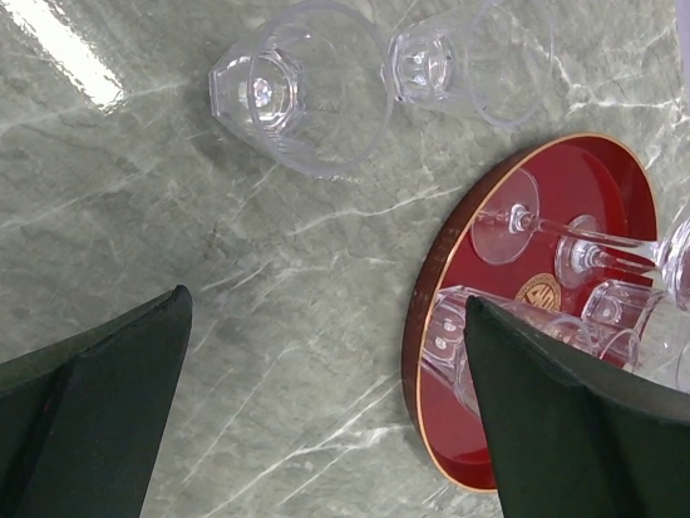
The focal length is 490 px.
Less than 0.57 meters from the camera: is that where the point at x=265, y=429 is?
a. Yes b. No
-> a
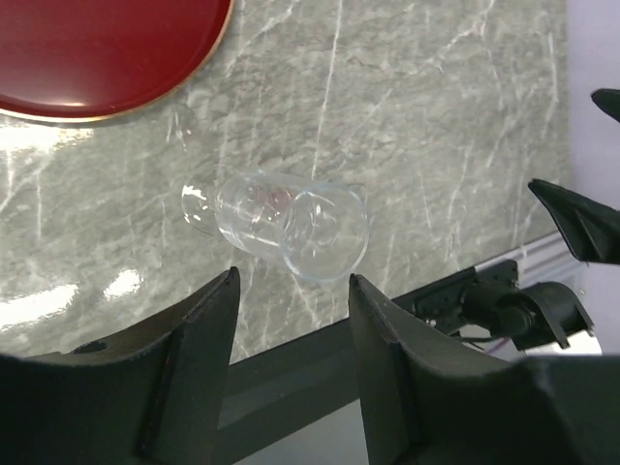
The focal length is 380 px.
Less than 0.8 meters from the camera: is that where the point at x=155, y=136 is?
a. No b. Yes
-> b
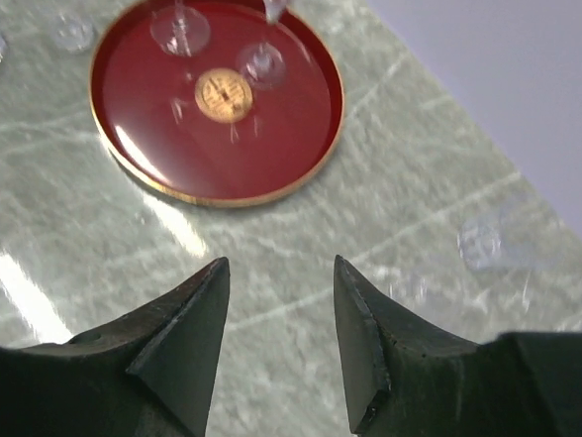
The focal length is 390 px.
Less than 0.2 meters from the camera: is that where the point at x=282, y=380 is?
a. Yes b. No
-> b
